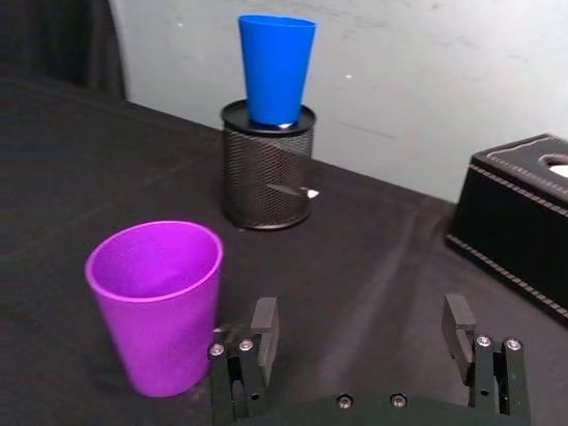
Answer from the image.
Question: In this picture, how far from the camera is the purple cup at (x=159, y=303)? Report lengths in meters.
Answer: Roughly 0.175m.

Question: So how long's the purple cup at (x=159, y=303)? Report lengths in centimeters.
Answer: Roughly 9.3cm.

